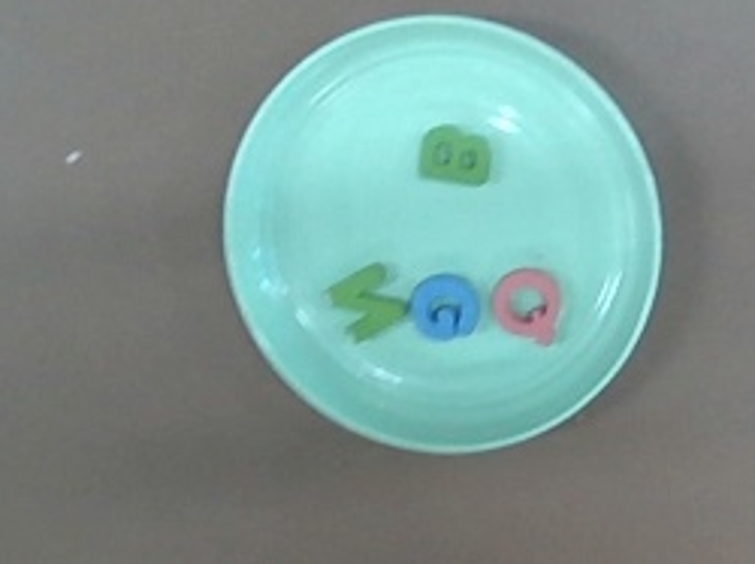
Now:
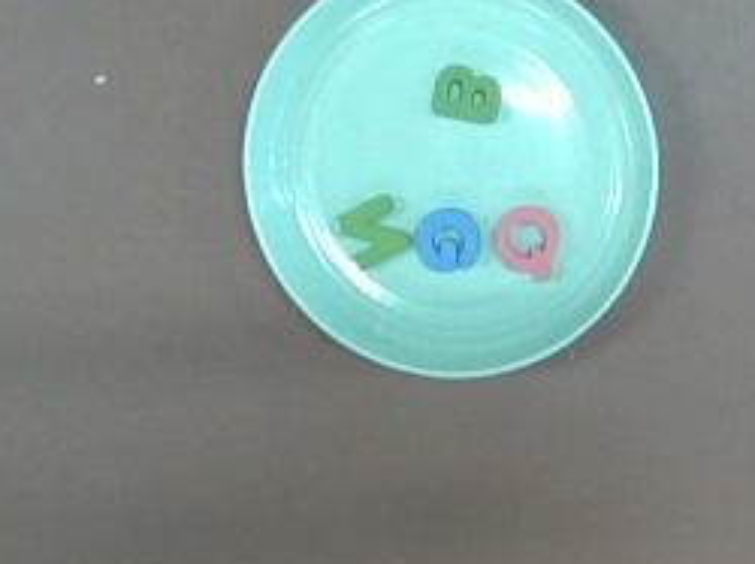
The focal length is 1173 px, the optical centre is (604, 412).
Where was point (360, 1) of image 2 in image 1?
[337, 64]
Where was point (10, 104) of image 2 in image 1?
out of view
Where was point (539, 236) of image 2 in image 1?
[539, 299]
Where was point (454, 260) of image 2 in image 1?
[452, 328]
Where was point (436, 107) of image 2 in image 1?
[424, 170]
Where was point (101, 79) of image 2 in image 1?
[74, 157]
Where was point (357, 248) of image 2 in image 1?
[350, 320]
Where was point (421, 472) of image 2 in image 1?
[431, 540]
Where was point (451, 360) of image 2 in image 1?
[455, 431]
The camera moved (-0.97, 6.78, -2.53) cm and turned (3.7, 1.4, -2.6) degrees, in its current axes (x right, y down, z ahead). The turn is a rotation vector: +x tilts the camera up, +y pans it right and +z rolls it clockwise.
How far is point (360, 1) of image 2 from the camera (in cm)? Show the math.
Same point in image 1: (337, 64)
Lens distortion: small
Corrected for the turn = (337, 64) rotated by (-3.7, -1.4, 2.6) degrees = (326, 131)
Disparity in y = 131 − 1 = 130 px
Pixels from centre = 131 − 412 = -281 px
Depth = (focal length × move down − pixels from centre × move ahead) / disparity = (1173 × 6.78 − (-281) × (-2.53)) / 130 = (7952.94 − 710.93) / 130 = 7242.01 / 130 = 55.7 cm
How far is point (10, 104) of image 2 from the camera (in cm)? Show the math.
Same point in image 1: out of view, so can't triangulate
Depth by eye ≈ 57.9 cm
